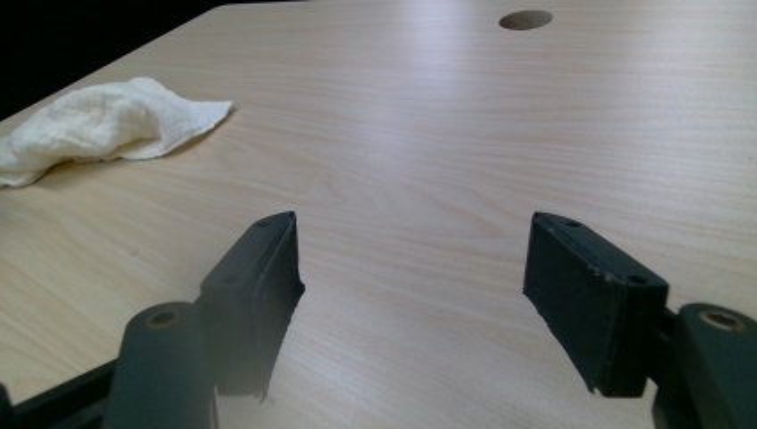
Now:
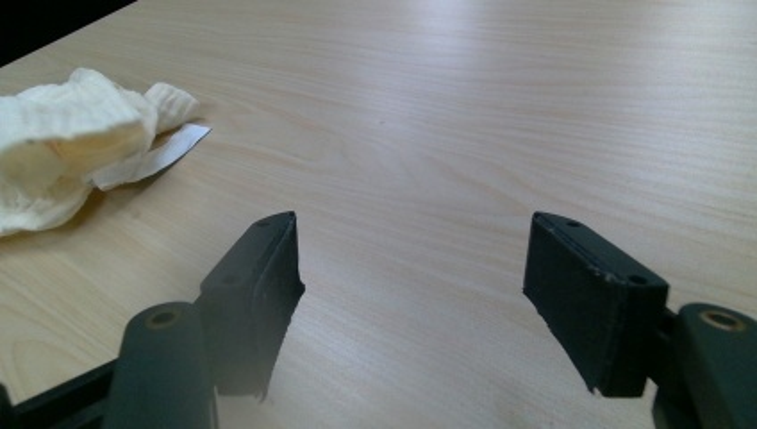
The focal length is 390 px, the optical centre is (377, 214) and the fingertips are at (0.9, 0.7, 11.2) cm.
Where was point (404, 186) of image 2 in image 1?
[386, 215]
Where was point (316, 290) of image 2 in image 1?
[304, 317]
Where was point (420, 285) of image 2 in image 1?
[401, 307]
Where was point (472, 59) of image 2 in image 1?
[450, 91]
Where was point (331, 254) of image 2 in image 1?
[316, 282]
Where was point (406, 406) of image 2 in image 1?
[387, 425]
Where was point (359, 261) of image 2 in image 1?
[344, 288]
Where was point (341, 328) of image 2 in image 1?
[327, 352]
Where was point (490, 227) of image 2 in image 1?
[468, 250]
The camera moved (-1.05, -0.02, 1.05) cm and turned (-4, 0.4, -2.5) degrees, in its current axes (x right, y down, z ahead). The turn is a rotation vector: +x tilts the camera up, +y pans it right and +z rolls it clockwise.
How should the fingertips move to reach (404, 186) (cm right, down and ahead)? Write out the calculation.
In image 1: (386, 215)
Lens distortion: small
With the camera's turn undone = (386, 215) rotated by (4, -0.4, 2.5) degrees = (384, 188)
Shift in x = 384 - 404 = -20 px
Pixels from centre = 384 - 377 = 7 px
Depth = (focal length * move right - pixels from centre * move ahead) / shift = (390 * (-1.05) - 7 * 1.05) / (-20) = (-409.5 - 7.35) / (-20) = -416.85 / (-20) = 20.8 cm
Right of the camera = (x - centre x) * depth / focal length = (404 - 377) * 20.8 / 390 = 1.4 cm
Down from the camera = (y - centre y) * depth / focal length = (186 - 214) * 20.8 / 390 = -1.5 cm
From the fingertips = (right, down, depth) - fingertips = (1.4, -1.5, 20.8) - (0.9, 0.7, 11.2) = (0.5, -2.2, 9.6) cm
If I closed now, would that point be between the fingertips? no
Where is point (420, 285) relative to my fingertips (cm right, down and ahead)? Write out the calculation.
In image 1: (401, 307)
Lens distortion: small
With the camera's turn undone = (401, 307) rotated by (4, -0.4, 2.5) degrees = (395, 280)
Shift in x = 395 - 420 = -25 px
Pixels from centre = 395 - 377 = 18 px
Depth = (focal length * move right - pixels from centre * move ahead) / shift = (390 * (-1.05) - 18 * 1.05) / (-25) = (-409.5 - 18.9) / (-25) = -428.4 / (-25) = 17.1 cm
Right of the camera = (x - centre x) * depth / focal length = (420 - 377) * 17.1 / 390 = 1.9 cm
Down from the camera = (y - centre y) * depth / focal length = (285 - 214) * 17.1 / 390 = 3.1 cm
From the fingertips = (right, down, depth) - fingertips = (1.9, 3.1, 17.1) - (0.9, 0.7, 11.2) = (1.0, 2.4, 5.9) cm
If I closed now, would that point be between the fingertips? no
